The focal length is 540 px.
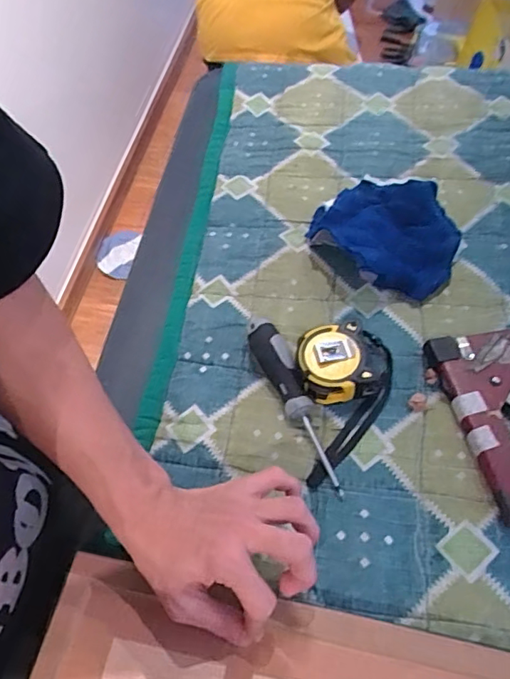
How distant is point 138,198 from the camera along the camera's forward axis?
1789 millimetres

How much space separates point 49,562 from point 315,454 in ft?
0.765

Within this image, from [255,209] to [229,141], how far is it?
0.118m

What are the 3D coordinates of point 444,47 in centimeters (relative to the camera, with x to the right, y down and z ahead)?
(53.3, -82.3, 151.9)

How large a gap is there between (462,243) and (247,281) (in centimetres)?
22.2

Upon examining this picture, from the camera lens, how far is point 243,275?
0.557 meters

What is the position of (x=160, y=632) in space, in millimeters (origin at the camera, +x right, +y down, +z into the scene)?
(-66, 206, 378)

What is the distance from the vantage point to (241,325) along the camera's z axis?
1.710 feet

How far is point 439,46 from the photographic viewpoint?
60.42 inches

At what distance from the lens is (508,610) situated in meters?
0.381

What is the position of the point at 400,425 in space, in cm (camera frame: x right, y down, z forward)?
(12.4, 7.4, 45.8)

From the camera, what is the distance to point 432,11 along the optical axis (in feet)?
6.755

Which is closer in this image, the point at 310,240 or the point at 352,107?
the point at 310,240

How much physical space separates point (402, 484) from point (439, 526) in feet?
0.134

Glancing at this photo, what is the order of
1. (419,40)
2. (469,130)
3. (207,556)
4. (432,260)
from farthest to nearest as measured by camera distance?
(419,40) → (469,130) → (432,260) → (207,556)

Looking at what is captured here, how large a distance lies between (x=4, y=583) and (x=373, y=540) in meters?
0.255

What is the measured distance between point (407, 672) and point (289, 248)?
39.0cm

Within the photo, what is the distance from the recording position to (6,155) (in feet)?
0.940

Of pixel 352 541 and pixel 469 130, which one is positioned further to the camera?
pixel 469 130

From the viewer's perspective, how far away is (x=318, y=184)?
61.6 cm

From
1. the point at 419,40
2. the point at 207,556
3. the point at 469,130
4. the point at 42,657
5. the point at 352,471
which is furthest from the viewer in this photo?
the point at 419,40

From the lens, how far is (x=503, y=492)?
1.332 ft
